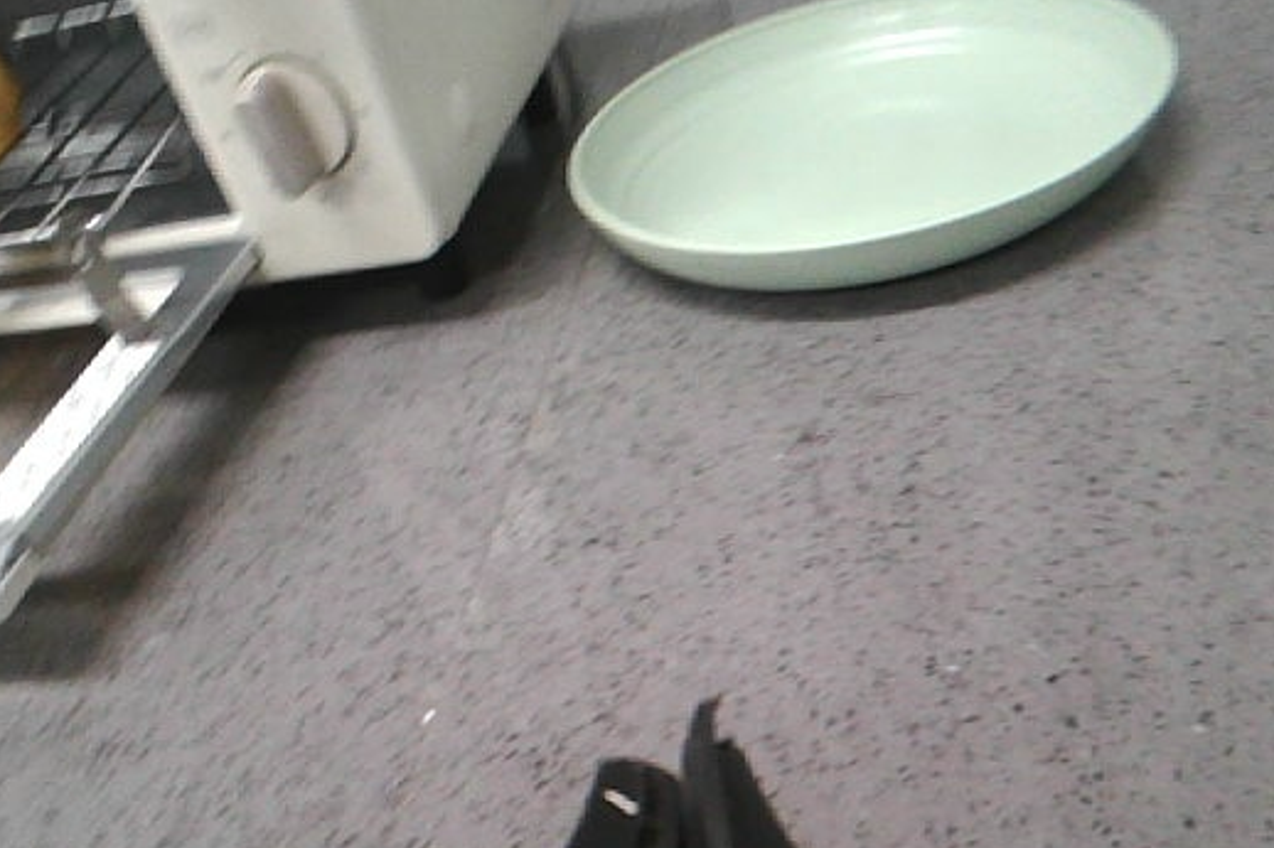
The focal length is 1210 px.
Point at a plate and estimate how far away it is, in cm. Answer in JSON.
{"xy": [881, 133], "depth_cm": 43.6}
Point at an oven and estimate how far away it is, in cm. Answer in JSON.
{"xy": [242, 121], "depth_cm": 35.0}
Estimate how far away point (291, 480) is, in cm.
36.4
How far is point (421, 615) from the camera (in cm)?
30.2
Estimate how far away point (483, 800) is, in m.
0.25
